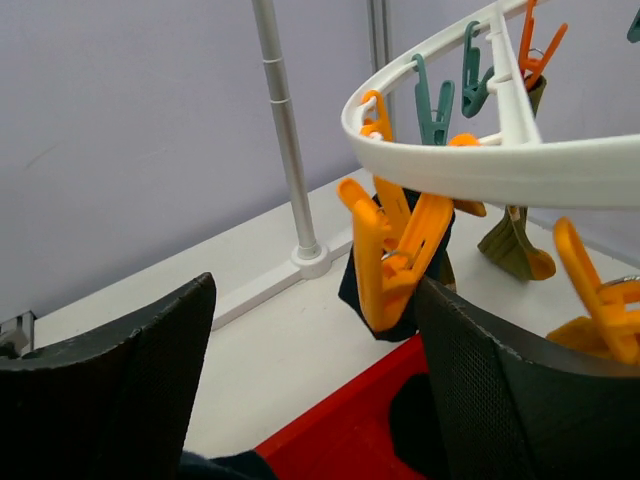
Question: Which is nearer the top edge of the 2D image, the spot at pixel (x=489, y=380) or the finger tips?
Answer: The finger tips.

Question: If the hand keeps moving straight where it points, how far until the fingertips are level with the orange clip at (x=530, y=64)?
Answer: 22.3 centimetres.

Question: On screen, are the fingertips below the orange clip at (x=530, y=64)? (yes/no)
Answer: Yes.

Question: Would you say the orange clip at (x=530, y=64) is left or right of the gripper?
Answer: Right.

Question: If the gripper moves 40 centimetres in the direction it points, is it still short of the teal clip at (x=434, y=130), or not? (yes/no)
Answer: No.

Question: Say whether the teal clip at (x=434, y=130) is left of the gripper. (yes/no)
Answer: No.

